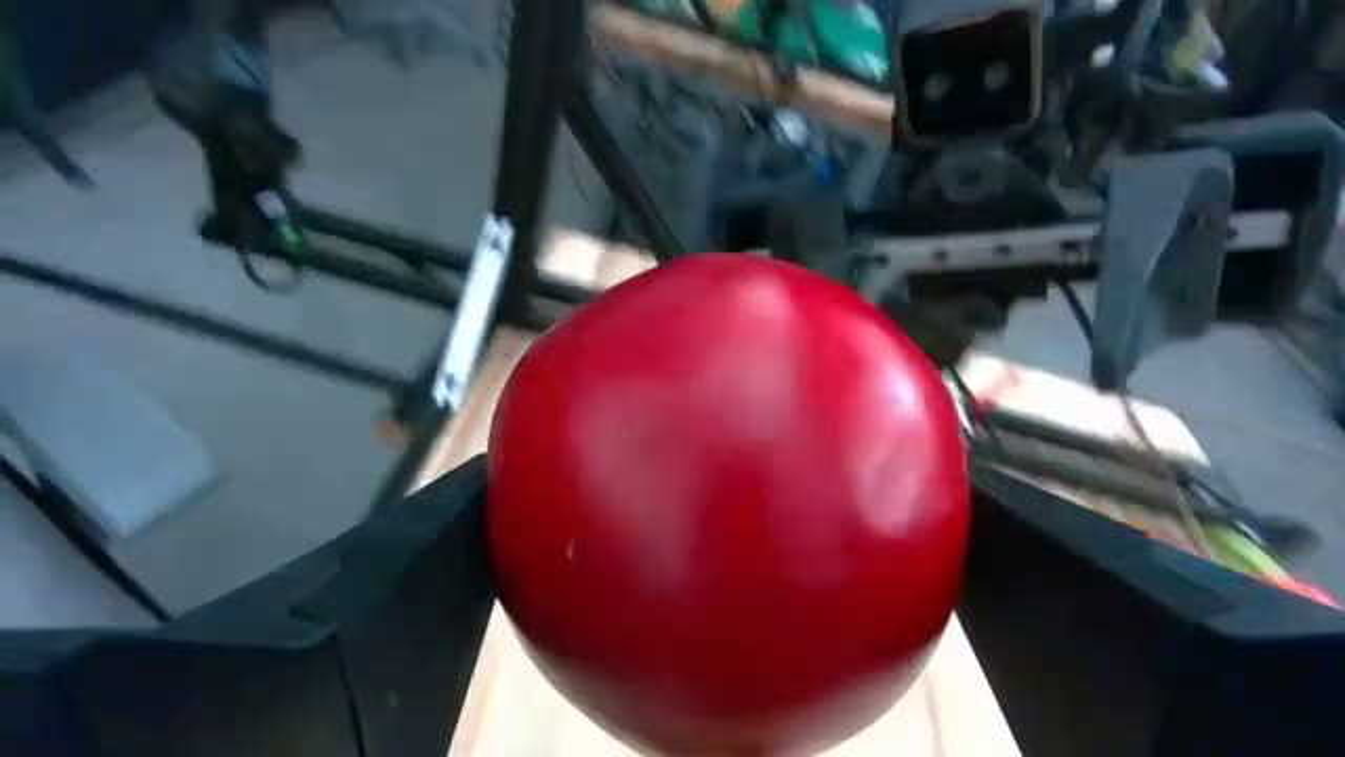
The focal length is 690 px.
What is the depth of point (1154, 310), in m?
0.190
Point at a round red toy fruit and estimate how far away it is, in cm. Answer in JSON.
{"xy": [730, 493], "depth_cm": 7.3}
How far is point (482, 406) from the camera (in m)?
0.544
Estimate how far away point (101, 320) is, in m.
1.575
